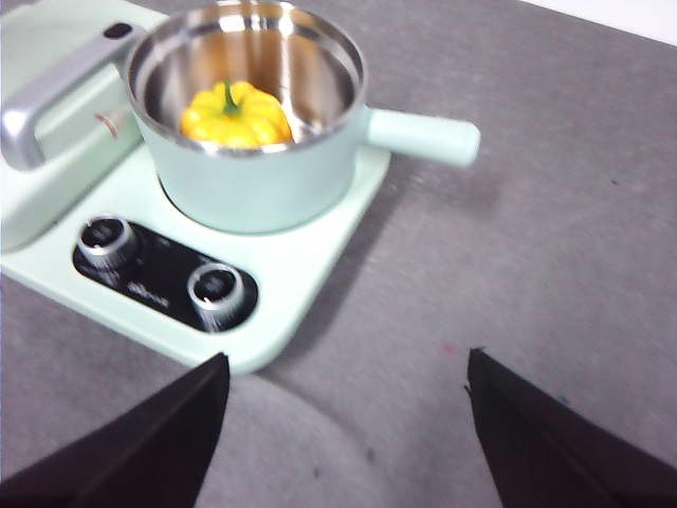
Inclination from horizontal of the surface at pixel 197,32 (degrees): 77°
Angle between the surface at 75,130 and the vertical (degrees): 67°
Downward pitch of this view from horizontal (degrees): 57°
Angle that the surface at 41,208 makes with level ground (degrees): 82°
